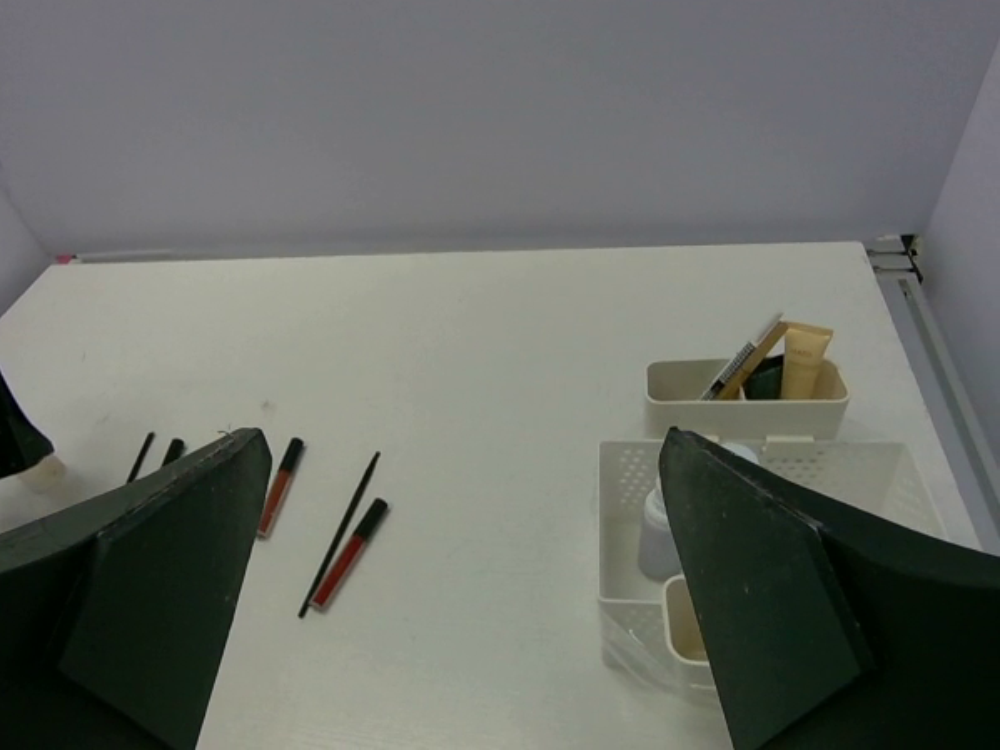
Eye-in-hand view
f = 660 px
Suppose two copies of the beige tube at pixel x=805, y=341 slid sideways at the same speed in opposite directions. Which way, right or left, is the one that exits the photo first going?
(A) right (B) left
A
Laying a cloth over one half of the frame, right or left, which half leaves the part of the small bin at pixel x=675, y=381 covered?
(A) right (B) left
A
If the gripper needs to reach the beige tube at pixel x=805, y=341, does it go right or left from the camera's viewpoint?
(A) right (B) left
A
